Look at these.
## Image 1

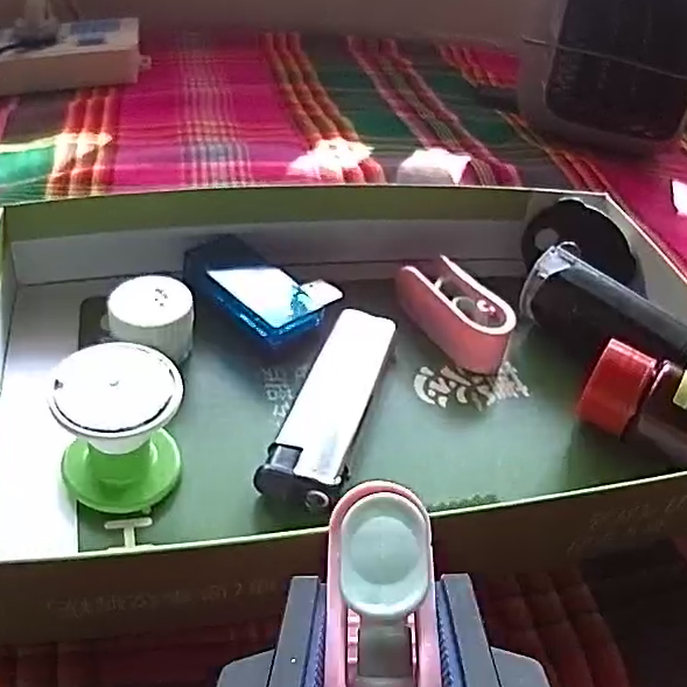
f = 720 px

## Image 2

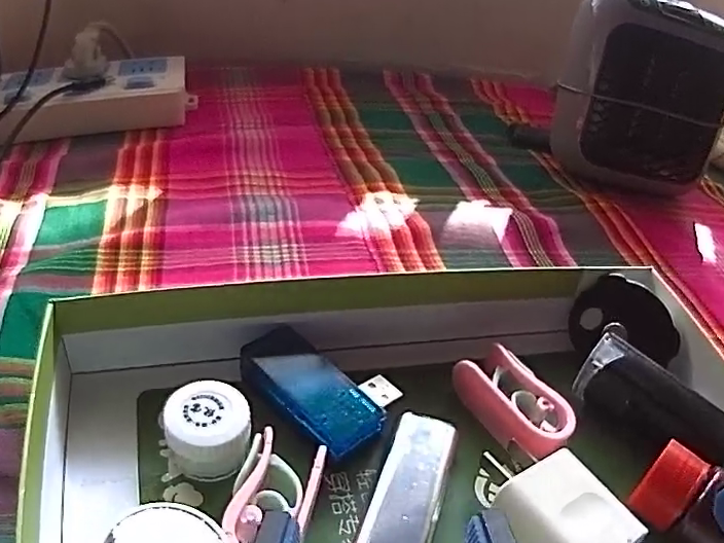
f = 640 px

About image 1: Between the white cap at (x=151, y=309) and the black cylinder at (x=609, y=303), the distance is 15.5 centimeters.
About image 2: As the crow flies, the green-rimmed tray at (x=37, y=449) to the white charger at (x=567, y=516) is 15.4 centimeters.
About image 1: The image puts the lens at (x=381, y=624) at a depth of 10.6 centimeters.
